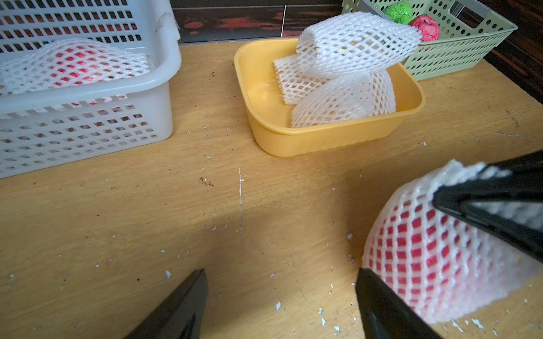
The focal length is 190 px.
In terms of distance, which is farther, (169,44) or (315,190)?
(315,190)

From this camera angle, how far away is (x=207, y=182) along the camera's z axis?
0.745 ft

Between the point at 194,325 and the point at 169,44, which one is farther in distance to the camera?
the point at 169,44

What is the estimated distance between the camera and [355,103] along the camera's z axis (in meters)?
0.223

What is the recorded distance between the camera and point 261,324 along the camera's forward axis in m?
0.170

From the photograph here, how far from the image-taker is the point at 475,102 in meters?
0.378

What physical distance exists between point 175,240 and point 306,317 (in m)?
0.145

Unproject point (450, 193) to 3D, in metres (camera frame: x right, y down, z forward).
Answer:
(0.103, 0.012, 0.114)

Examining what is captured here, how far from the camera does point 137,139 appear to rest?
0.216 meters

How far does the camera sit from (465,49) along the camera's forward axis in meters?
0.354

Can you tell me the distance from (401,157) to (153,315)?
1.057 feet

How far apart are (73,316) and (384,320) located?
0.766 feet

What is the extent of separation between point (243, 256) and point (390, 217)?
0.458ft

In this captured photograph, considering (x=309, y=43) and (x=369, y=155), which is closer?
(x=309, y=43)

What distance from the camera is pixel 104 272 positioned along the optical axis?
6.82 inches

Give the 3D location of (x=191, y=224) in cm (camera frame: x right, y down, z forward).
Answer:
(-9.2, 5.3, 20.2)

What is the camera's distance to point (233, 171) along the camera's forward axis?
238mm
